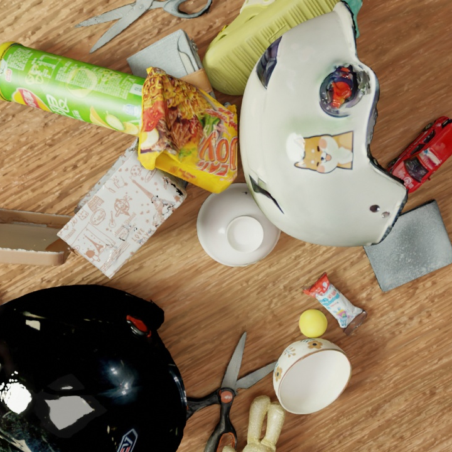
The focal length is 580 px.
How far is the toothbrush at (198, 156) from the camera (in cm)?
76.6
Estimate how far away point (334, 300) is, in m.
0.811
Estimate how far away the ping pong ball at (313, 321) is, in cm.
81.9
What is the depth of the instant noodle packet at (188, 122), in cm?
62.5
